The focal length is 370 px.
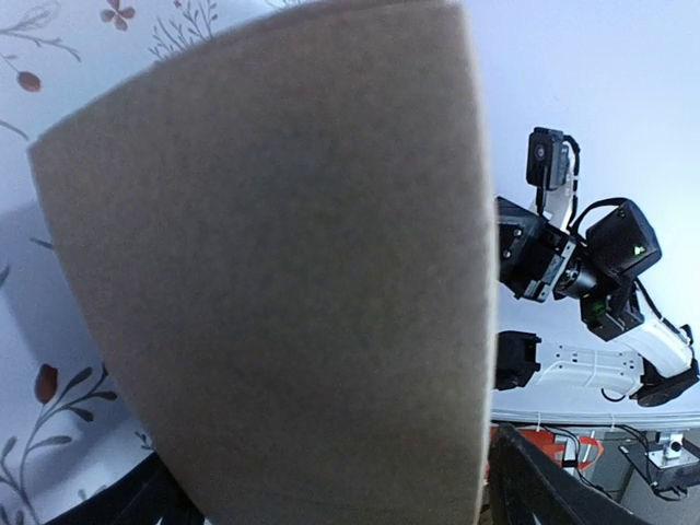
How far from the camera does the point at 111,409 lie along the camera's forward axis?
9.6 centimetres

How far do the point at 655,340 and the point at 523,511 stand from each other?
0.455 metres

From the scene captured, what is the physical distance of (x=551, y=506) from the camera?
5.7 cm

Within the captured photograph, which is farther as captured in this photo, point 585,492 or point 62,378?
point 62,378

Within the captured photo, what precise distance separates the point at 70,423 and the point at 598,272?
421 mm

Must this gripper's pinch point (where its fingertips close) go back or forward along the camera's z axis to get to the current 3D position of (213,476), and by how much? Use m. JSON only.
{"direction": "back", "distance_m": 0.025}

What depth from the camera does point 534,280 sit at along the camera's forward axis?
28.9cm

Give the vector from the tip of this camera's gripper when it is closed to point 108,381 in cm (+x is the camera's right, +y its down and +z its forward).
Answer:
(-7.5, -1.3, 0.5)

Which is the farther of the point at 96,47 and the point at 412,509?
the point at 96,47

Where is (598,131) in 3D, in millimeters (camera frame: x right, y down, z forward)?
(483, -240, 575)

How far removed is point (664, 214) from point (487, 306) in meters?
0.785

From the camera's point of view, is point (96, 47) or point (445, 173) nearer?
point (445, 173)

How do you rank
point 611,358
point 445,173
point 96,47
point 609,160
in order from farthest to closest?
point 609,160 → point 611,358 → point 96,47 → point 445,173

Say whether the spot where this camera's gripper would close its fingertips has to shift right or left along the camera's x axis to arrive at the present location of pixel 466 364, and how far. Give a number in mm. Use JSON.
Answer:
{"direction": "right", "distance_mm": 17}

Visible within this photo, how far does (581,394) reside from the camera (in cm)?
70.1

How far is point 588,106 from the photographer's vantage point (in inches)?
22.61

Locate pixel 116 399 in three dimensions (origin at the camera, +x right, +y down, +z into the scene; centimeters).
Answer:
(-7.4, 4.6, 9.9)

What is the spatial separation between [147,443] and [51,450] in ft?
0.123

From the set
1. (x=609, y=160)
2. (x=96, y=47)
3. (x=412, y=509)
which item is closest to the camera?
(x=412, y=509)

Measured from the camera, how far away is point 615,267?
29.3 cm

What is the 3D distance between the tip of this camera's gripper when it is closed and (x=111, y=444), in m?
0.077

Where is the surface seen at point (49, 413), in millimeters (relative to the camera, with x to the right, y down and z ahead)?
(-85, 45, 76)

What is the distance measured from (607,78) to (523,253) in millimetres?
550

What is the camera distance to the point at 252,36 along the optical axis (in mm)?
39

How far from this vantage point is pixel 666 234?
0.547 meters

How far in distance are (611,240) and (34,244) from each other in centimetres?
39.4

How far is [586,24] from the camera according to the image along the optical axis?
0.537 m
